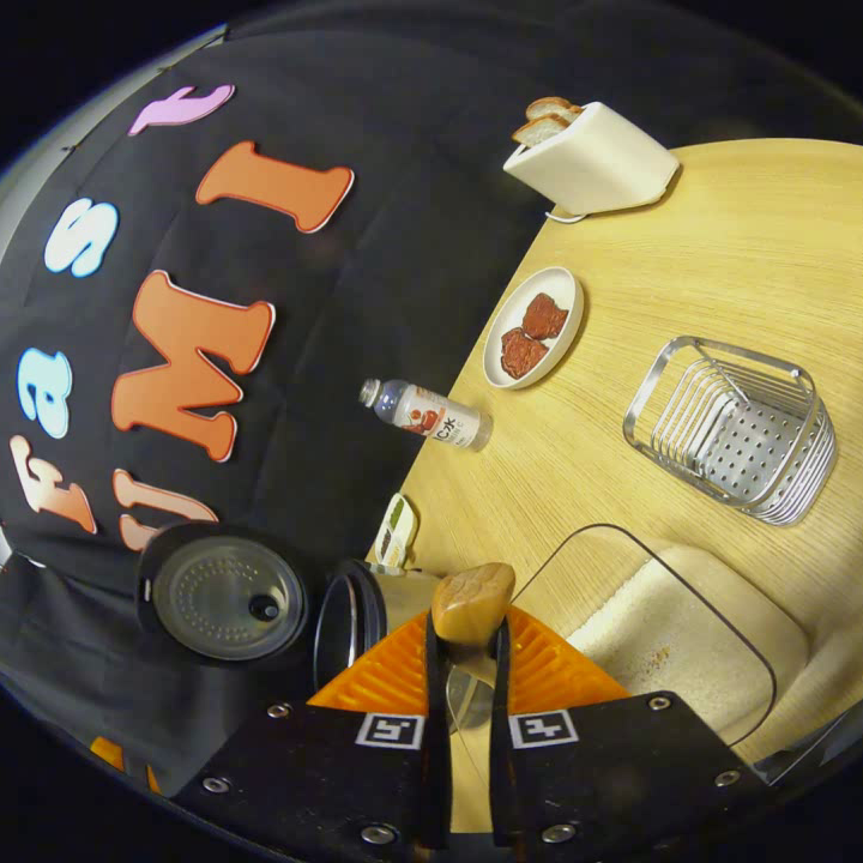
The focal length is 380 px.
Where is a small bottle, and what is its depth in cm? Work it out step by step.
Location: (427, 416)
Edge pixels: (363, 388), (488, 438)
Size in the image = √((488 − 363)² + (438 − 388)²) = 135 px
Physical size ≈ 19.0 cm
Depth = focal length × physical size ÷ size in the image = 380 × 19.0 ÷ 135 = 53.5 cm
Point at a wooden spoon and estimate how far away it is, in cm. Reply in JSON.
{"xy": [470, 599], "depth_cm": 10.1}
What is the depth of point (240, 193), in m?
0.469
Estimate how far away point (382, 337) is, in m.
0.699
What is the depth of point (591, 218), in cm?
48.8
